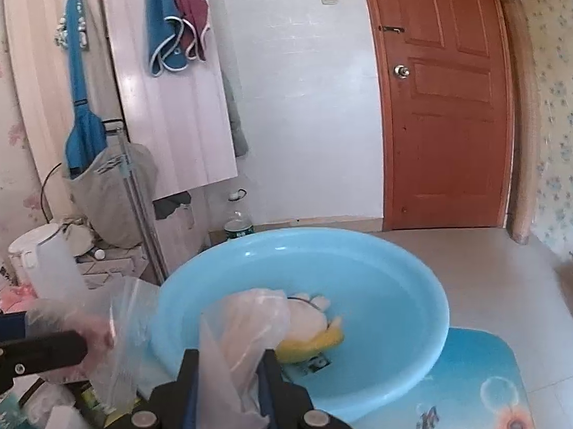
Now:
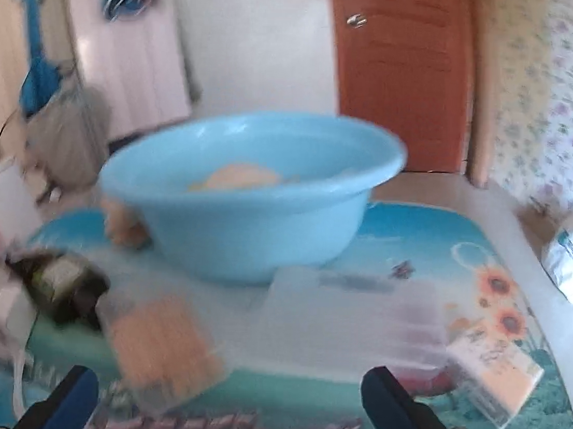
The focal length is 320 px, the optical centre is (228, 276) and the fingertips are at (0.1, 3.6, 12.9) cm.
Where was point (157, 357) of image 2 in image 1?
out of view
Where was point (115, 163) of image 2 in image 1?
[163, 296]
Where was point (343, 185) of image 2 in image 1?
[391, 394]
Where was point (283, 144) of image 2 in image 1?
[333, 263]
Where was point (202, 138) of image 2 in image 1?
[250, 257]
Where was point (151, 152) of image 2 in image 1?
[197, 277]
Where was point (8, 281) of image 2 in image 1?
[60, 398]
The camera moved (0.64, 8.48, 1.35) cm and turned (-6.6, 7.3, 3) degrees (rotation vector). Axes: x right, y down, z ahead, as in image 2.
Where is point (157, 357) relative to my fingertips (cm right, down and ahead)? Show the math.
Match in image 1: out of view, so can't triangulate
Estimated depth ≈ 17.1 cm
Right of the camera ≈ -4.0 cm
Down from the camera ≈ 4.6 cm
Offset = (right, down, depth) - fingertips = (-4.0, 4.6, 17.1) - (0.1, 3.6, 12.9) = (-4.1, 1.0, 4.2) cm
Between the fingers? no
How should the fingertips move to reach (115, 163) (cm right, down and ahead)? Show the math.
Match in image 1: (163, 296)
Lens distortion: too large to triangulate
Estimated depth ≈ 23.2 cm
Right of the camera ≈ -9.0 cm
Down from the camera ≈ -9.0 cm
Offset = (right, down, depth) - fingertips = (-9.0, -9.0, 23.2) - (0.1, 3.6, 12.9) = (-9.1, -12.6, 10.3) cm
Between the fingers? no
